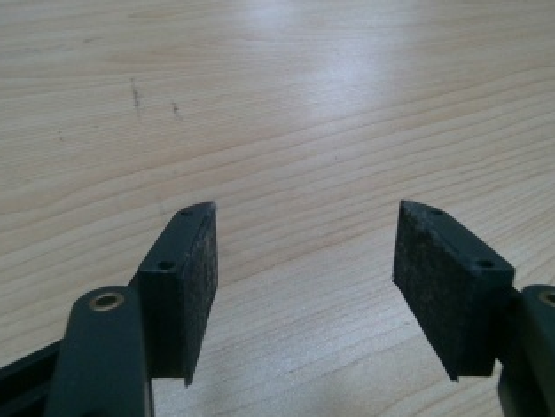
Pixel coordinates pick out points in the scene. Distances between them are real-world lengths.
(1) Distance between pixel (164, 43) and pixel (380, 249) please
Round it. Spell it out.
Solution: Eight inches.
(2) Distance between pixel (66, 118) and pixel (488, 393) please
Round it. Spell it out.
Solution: Nine inches.
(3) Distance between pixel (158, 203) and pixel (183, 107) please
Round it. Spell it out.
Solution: Three inches.
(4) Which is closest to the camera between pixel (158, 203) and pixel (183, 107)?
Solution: Pixel (158, 203).
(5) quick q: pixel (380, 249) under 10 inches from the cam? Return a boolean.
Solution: True
